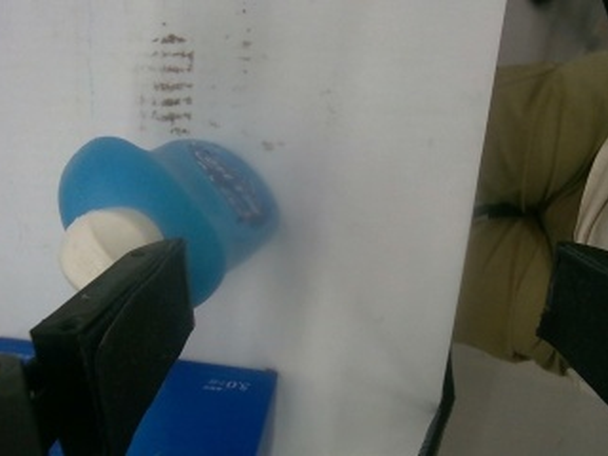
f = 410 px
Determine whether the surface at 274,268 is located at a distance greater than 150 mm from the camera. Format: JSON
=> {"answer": true}
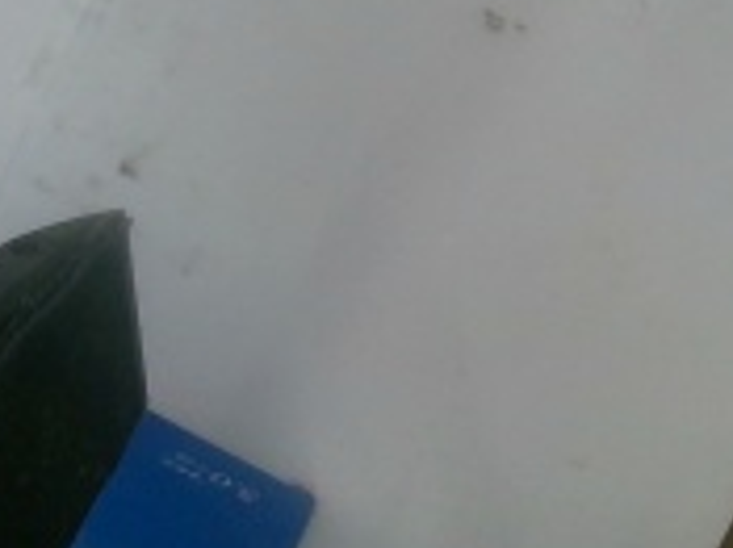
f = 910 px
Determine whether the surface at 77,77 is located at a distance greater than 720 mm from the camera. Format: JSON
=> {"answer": false}
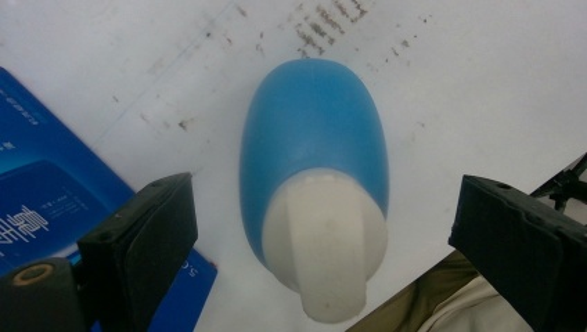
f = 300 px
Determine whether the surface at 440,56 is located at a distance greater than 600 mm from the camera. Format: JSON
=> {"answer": false}
